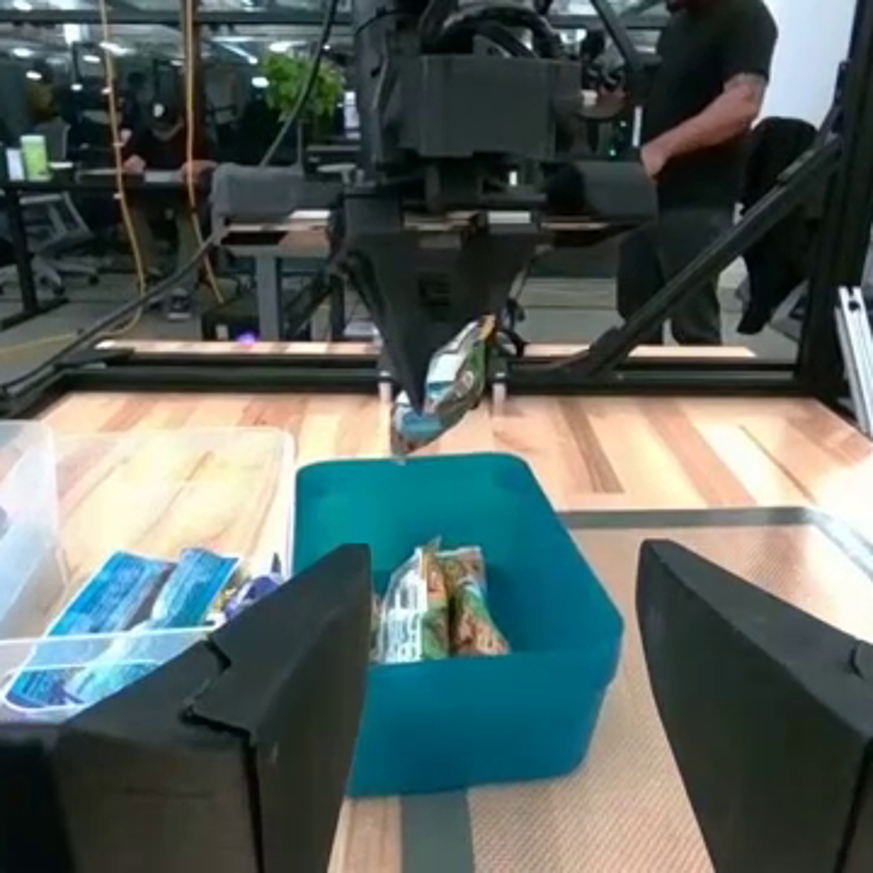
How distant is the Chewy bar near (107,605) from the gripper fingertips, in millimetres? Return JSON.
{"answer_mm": 317}
